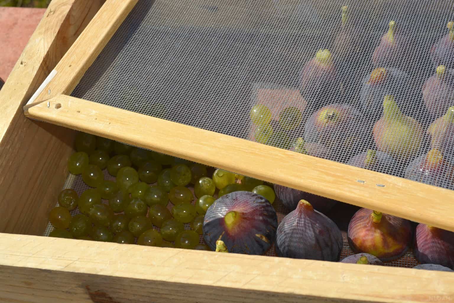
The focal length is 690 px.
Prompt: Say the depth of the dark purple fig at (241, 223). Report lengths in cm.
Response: 46.5 cm

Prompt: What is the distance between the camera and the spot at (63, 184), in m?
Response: 0.564 m

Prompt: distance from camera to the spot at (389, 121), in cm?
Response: 43.9 cm

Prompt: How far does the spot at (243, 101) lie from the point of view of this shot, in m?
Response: 0.468 m

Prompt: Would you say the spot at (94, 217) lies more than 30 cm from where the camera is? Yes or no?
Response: Yes

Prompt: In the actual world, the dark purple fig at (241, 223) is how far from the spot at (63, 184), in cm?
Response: 17.6 cm

